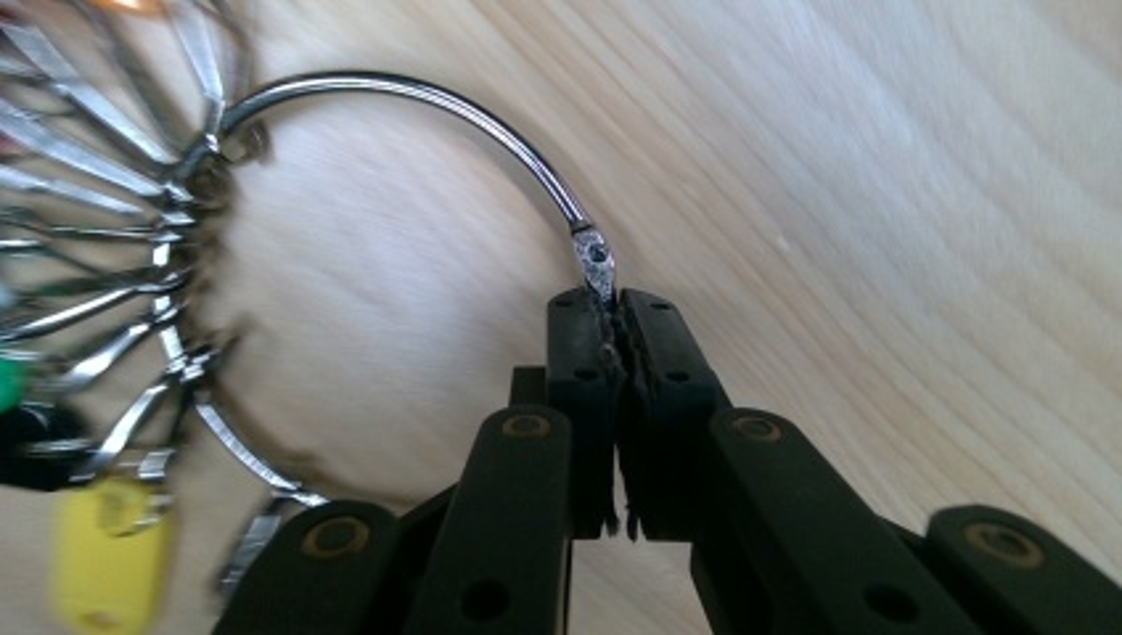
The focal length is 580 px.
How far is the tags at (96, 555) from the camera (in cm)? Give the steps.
Real span ≈ 2.5 cm
Edges: (53, 553), (166, 559)
Span in the image = √((166 − 53)² + (559 − 553)²) = 113 px
Distance from the camera = focal length × real span / span in the image = 580 × 2.5 / 113 = 12.8 cm
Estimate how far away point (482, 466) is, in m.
0.065
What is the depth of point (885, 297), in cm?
11.0
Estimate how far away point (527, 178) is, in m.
0.104
